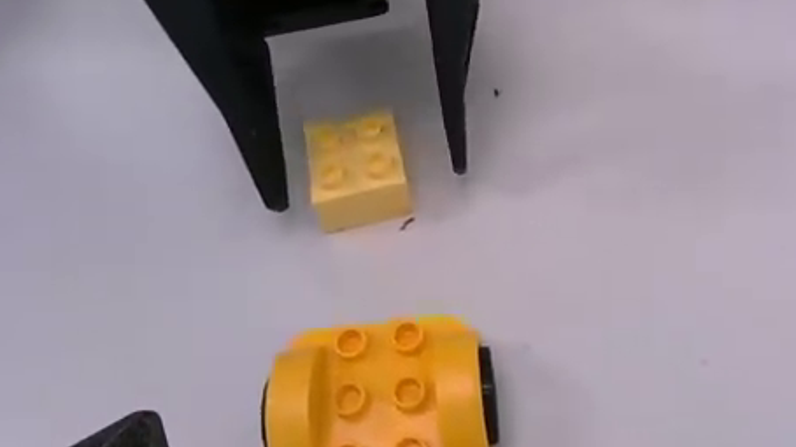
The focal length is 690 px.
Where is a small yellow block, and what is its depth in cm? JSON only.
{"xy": [356, 174], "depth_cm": 22.9}
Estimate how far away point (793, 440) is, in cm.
19.1
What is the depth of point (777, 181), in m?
0.242
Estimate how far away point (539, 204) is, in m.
0.242
